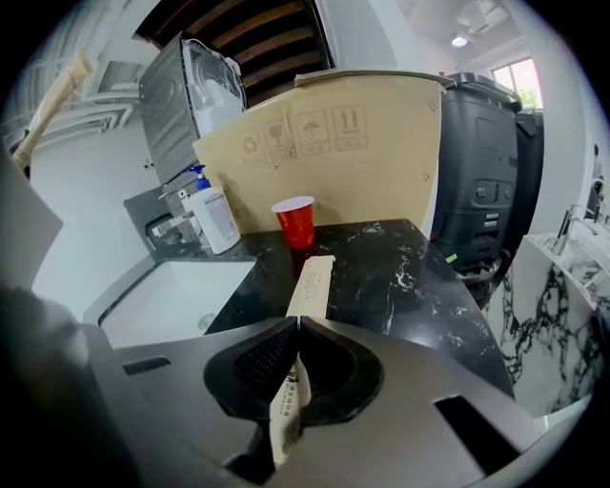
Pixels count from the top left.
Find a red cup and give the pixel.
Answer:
x=293, y=221
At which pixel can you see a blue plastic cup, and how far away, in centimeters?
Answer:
Not visible.
